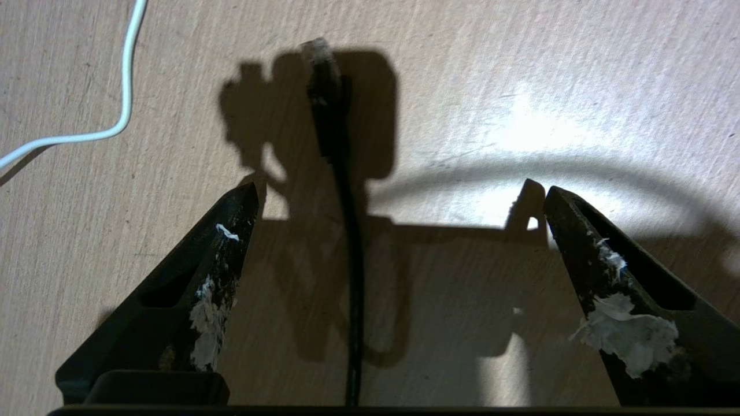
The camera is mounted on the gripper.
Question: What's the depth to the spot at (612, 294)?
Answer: Looks like 0.091 m.

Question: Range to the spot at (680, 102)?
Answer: Maybe 0.128 m.

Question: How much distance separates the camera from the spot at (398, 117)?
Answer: It's 0.144 m away.

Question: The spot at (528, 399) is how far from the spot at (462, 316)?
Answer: That's roughly 0.045 m.

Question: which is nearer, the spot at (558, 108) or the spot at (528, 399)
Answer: the spot at (558, 108)

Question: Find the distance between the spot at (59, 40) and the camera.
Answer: 0.157 m or so.

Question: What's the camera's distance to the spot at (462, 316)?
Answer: It's 0.154 m away.

